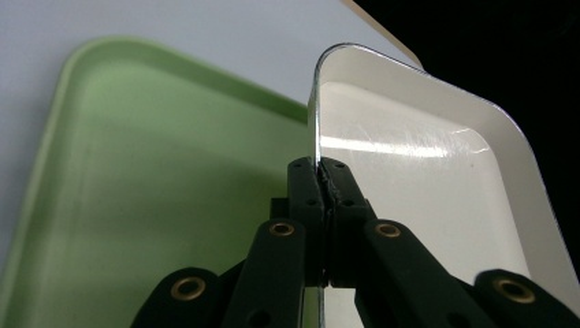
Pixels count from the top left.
[INFO] farther item, point (271, 228) vs point (499, 234): Point (499, 234)
[INFO] tray position in the image: (151, 192)
[INFO] closer to viewer point (471, 224) vs point (279, 253): Point (279, 253)
[INFO] distance the dish at (426, 185) to point (517, 174): 6 cm
